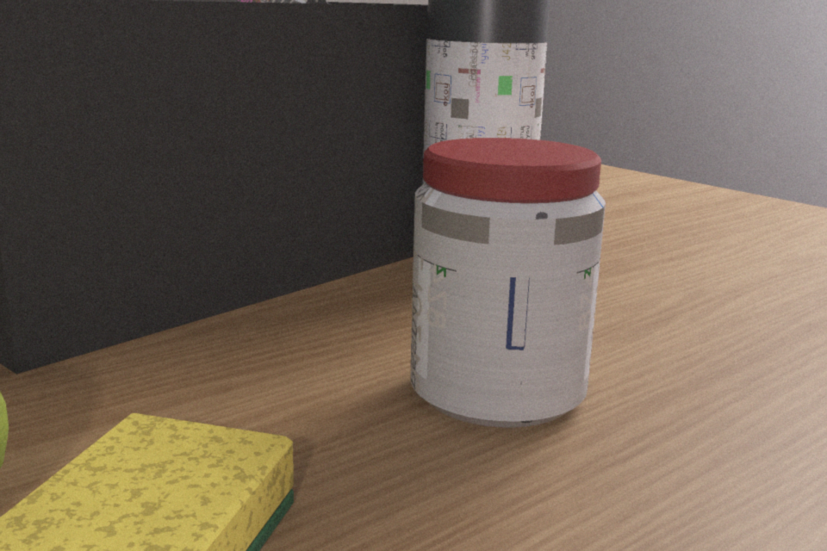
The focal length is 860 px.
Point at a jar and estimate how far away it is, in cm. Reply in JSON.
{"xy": [505, 278], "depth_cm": 34.1}
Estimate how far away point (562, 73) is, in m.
4.867
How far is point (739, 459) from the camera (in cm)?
34.7
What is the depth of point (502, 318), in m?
0.346
